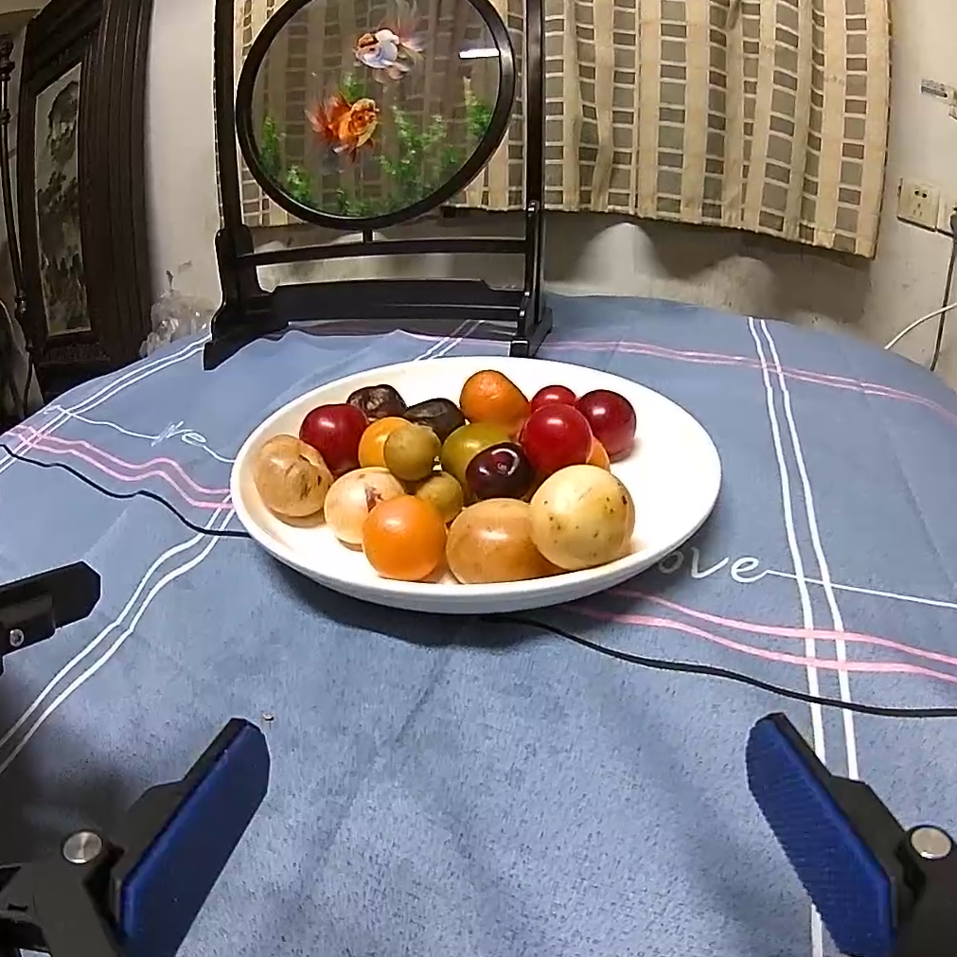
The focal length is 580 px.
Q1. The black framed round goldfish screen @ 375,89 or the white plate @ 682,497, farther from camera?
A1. the black framed round goldfish screen

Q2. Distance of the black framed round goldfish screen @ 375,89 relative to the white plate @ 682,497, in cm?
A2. 49.2 cm

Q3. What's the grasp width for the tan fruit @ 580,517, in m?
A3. 0.039 m

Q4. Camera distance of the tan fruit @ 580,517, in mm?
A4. 201 mm

